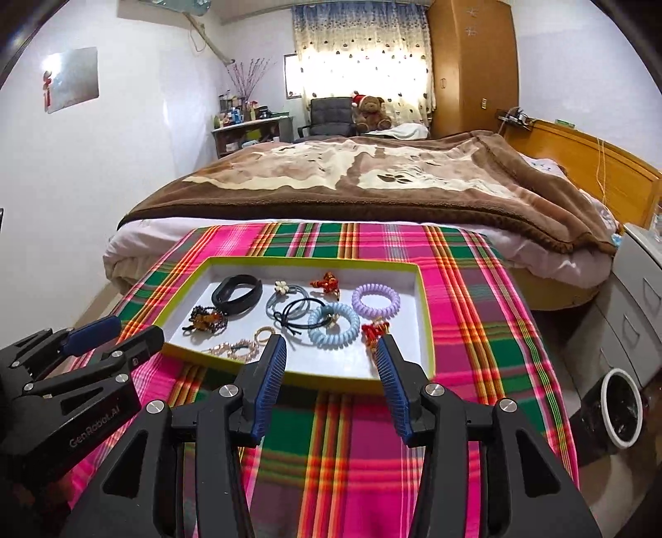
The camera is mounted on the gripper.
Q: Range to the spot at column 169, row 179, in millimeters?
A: Around 1585 mm.
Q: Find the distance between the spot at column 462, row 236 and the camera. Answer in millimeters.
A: It's about 384 mm away.
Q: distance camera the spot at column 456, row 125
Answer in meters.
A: About 1.536 m from the camera.
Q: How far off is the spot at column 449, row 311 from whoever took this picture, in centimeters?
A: The spot at column 449, row 311 sits about 26.3 cm away.
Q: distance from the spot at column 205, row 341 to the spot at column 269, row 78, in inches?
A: That's roughly 112.0 in.
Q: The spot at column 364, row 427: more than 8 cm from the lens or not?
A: Yep
